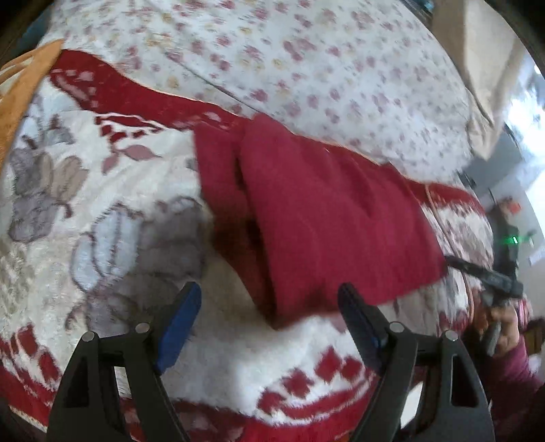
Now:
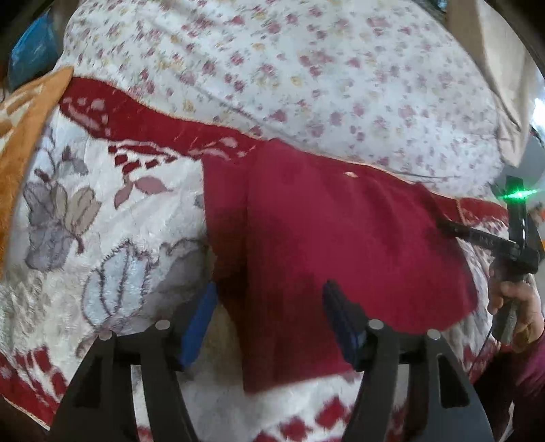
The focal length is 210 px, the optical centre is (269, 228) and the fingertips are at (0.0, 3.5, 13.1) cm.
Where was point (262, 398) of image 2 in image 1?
[264, 349]
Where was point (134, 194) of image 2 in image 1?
[122, 161]
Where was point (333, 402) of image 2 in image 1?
[329, 353]
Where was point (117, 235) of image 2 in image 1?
[107, 199]
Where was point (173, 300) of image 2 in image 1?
[172, 253]
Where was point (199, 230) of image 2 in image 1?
[192, 189]
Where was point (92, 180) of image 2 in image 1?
[78, 150]
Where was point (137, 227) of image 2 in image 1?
[128, 191]
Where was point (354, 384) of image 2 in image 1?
[346, 335]
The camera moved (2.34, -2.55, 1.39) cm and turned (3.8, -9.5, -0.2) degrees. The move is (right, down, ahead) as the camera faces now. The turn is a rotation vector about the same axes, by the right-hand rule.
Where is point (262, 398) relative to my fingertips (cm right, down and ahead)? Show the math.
In image 1: (264, 349)
Lens distortion: noticeable, but triangulation still works here
Without the rotation = (264, 349) rotated by (-3.8, 9.5, 0.2) degrees = (299, 370)
Parallax in x = 299 - 262 = 37 px
Pixels from centre = 299 - 269 = 30 px
Depth = (focal length * move right - pixels from centre * move ahead) / parallax = (210 * 2.34 - 30 * 1.39) / 37 = (491.4 - 41.7) / 37 = 449.7 / 37 = 12.2 cm
Right of the camera ≈ -0.5 cm
Down from the camera ≈ 13.2 cm
From the fingertips = (right, down, depth) - fingertips = (-0.5, 13.2, 12.2) - (0.0, 3.5, 13.1) = (-0.5, 9.7, -0.9) cm
Between the fingers? no
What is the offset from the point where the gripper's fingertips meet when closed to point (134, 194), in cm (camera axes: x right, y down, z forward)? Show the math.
In image 1: (122, 161)
Lens distortion: too large to triangulate
Estimated depth ≈ 21.0 cm
Right of the camera ≈ -16.2 cm
Down from the camera ≈ -4.0 cm
From the fingertips = (right, down, depth) - fingertips = (-16.2, -4.0, 21.0) - (0.0, 3.5, 13.1) = (-16.2, -7.5, 7.9) cm
Between the fingers? no
